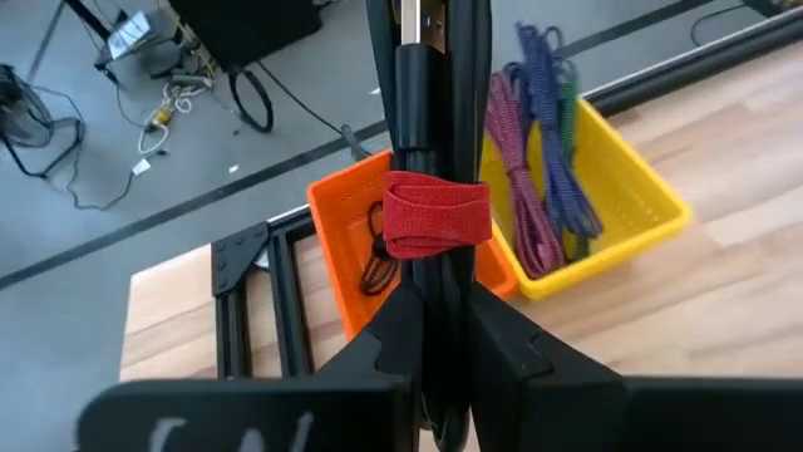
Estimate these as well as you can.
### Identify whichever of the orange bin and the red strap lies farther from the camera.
the orange bin

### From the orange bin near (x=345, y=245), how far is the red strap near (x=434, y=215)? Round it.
0.27 m

